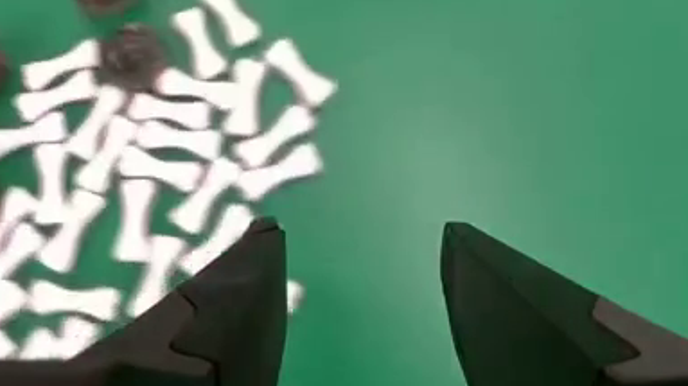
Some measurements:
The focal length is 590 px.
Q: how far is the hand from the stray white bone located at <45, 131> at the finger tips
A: Roughly 0.121 m.
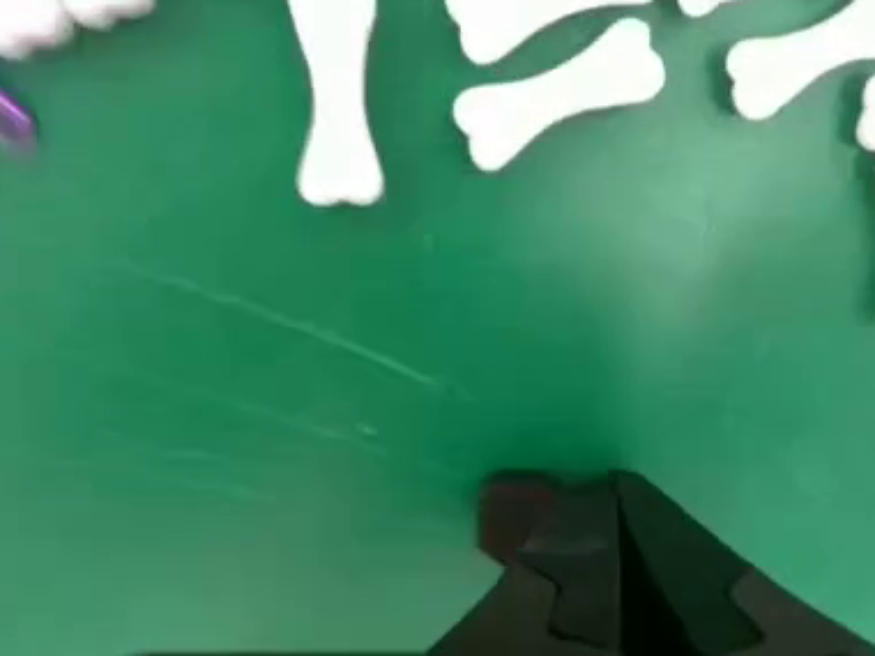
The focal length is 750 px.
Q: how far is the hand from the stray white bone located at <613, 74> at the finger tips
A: Roughly 0.058 m.
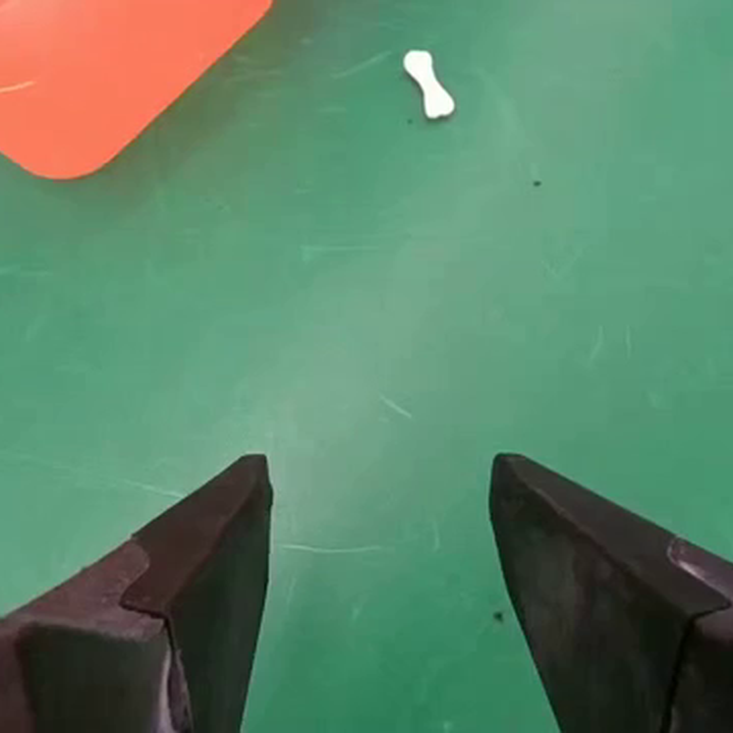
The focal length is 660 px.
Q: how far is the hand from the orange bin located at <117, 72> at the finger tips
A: Roughly 0.155 m.
